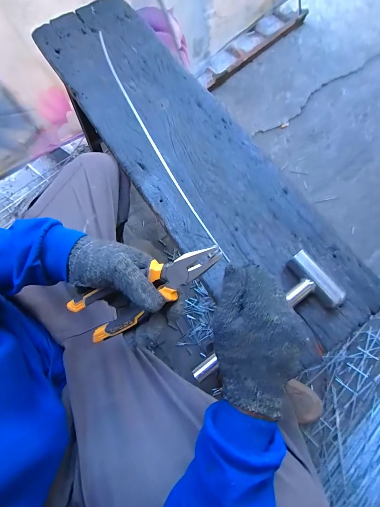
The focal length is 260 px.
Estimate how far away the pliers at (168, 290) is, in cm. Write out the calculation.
Opposite edges: (75, 313), (216, 246)
Real span across the view ≈ 18.1 cm
Span in the image = sqrt((216 - 75)^2 + (313 - 246)^2) = 156 px
Depth = focal length * real span / span in the image = 260 * 18.1 / 156 = 30.2 cm
